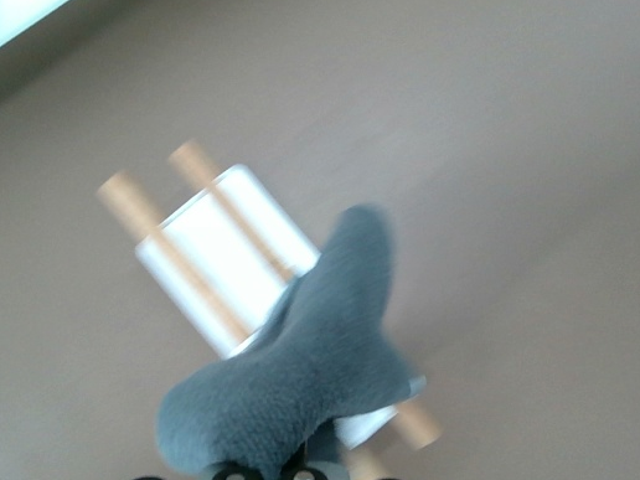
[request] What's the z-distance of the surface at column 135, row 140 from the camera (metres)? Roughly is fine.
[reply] approx. 0.40 metres
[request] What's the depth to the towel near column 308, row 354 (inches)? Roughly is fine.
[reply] approx. 6 inches
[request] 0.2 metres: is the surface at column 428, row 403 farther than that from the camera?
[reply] yes
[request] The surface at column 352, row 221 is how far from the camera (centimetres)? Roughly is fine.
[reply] approx. 20 centimetres
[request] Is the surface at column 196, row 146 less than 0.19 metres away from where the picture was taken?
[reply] no
